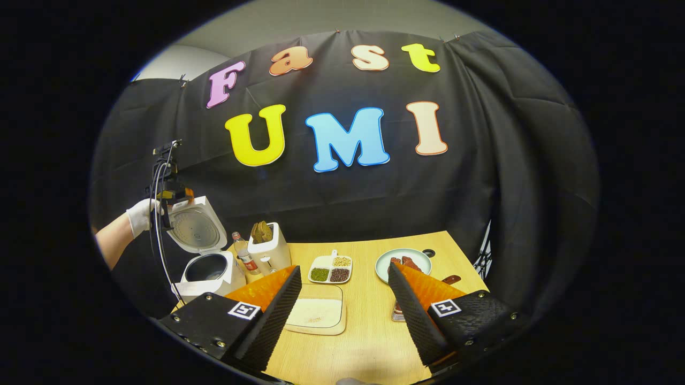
plate (x, y) - 384,264
the point at 474,209–the point at 275,207 distance - 1.044 m
the point at 293,253 camera depth - 0.725 m
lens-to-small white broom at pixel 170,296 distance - not in this picture
